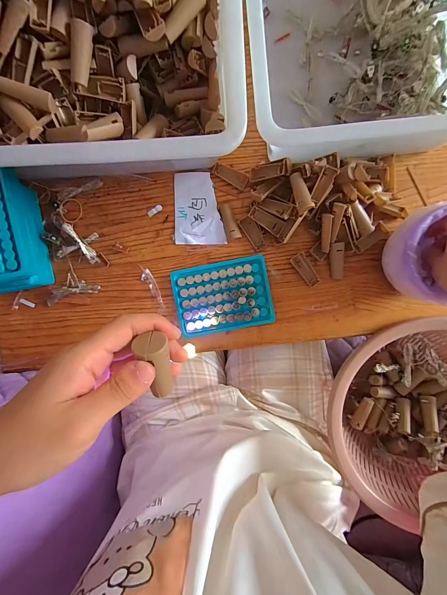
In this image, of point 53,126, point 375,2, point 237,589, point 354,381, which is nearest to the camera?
point 237,589

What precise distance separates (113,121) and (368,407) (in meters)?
0.507

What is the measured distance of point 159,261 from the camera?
0.393 metres

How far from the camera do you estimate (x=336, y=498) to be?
1.234 feet

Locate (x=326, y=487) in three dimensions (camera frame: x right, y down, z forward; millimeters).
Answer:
(140, 258, 379)

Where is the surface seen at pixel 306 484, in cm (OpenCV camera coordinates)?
(10.8, 24.2, 36.2)

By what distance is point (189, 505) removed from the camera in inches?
10.43

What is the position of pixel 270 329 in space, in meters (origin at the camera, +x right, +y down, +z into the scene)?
(0.066, 0.045, 0.393)

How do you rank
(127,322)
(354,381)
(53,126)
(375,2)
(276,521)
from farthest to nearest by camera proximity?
(354,381) → (375,2) → (53,126) → (276,521) → (127,322)

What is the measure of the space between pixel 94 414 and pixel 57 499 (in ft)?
0.850

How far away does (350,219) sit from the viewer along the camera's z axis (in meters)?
0.358

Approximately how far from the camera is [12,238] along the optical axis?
31.6cm

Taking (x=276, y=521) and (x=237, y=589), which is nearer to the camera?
(x=237, y=589)

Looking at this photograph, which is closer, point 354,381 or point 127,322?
point 127,322

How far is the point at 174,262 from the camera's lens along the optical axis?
39.3cm

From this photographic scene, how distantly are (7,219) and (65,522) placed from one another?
0.354m

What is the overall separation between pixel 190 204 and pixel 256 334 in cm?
20.4

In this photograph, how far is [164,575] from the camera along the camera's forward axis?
0.647 ft

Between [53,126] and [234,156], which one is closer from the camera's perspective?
[53,126]

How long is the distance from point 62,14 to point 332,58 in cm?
31.3

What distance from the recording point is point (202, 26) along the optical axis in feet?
0.889

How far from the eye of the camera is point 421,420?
422 millimetres

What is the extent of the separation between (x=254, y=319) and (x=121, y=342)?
0.790ft
